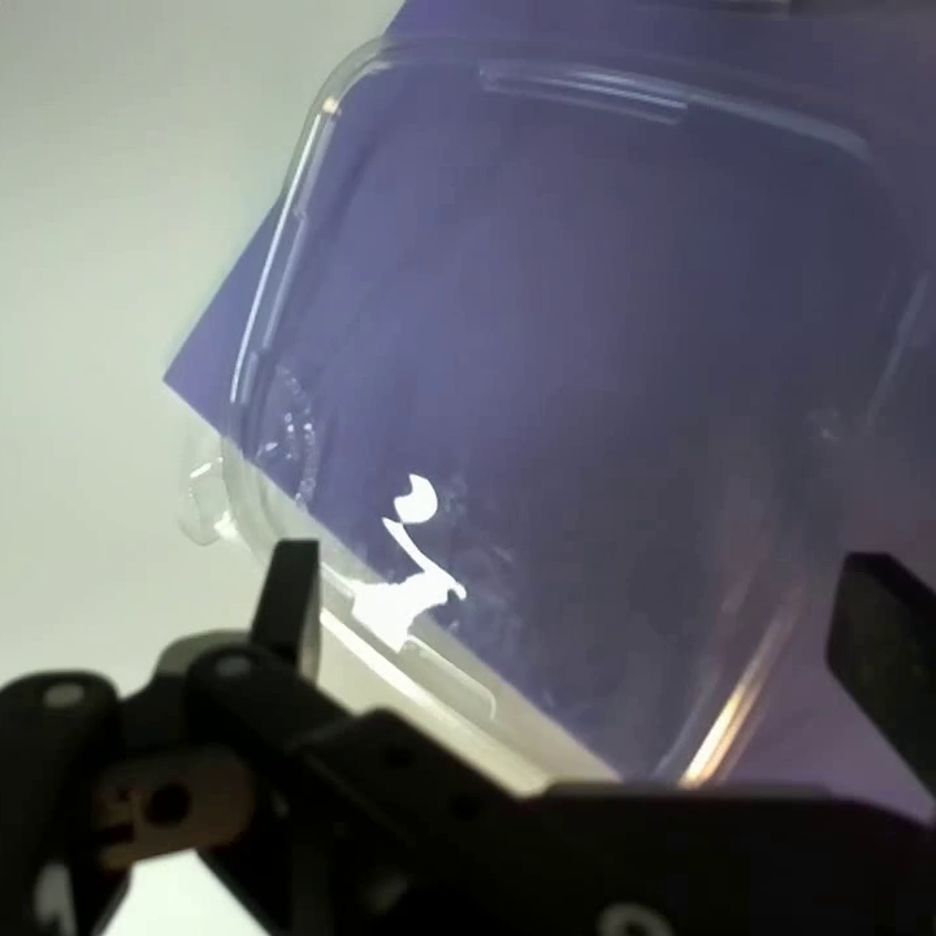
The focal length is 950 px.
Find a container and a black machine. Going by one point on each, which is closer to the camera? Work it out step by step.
Container: at (589, 284), depth ~ 24.6 cm
Black machine: at (359, 836), depth ~ 8.7 cm
Comparison: 8.7 < 24.6
Closer: black machine
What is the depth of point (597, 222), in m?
0.251
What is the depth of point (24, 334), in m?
0.410
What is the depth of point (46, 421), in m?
0.375
